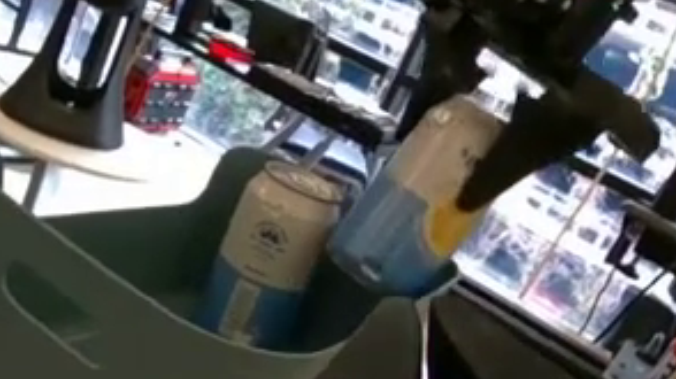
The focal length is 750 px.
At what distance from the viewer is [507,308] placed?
2.637 ft

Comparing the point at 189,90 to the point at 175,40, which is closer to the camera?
the point at 175,40

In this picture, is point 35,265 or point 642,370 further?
point 642,370

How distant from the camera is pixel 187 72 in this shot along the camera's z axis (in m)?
3.526

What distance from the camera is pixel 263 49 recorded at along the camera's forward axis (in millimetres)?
2464

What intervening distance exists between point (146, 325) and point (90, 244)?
0.162m

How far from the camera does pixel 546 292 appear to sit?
3.434 metres

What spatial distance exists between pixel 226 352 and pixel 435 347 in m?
0.186

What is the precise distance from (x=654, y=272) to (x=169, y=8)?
1.837m

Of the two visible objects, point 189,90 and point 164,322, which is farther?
point 189,90

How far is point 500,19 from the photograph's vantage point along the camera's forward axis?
0.422 m

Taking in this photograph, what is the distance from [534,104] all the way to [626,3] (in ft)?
0.260

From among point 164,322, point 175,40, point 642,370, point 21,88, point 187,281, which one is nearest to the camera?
point 164,322

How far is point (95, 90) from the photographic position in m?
1.387

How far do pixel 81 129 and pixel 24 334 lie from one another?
45.76 inches

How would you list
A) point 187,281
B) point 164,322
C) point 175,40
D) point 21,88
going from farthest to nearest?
point 175,40
point 21,88
point 187,281
point 164,322

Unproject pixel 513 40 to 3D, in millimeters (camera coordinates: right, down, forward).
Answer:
(100, -84, 423)

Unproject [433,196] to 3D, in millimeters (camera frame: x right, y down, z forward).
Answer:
(55, 4, 429)

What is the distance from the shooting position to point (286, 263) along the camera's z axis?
1.521ft

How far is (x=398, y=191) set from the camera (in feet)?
1.427

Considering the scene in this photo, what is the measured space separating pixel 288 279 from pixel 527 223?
3.115 m

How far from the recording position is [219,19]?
2.522 m

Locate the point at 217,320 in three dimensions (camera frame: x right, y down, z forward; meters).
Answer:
(-0.078, 0.085, 0.482)
